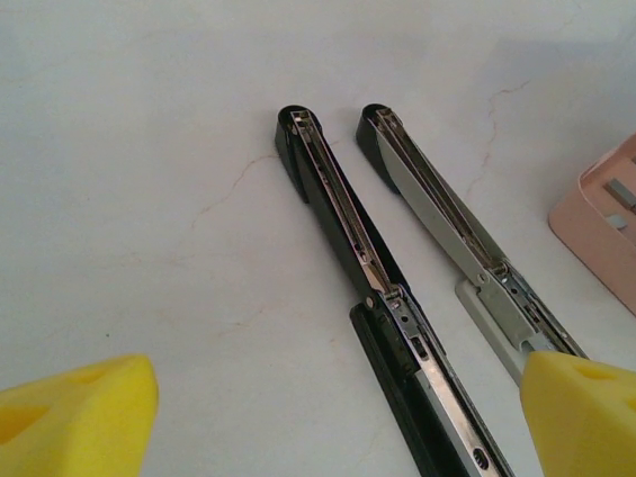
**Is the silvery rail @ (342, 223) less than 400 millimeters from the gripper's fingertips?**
yes

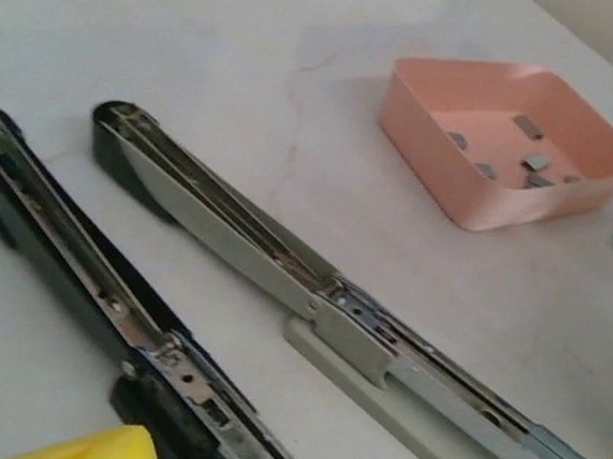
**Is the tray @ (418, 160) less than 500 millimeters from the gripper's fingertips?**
yes

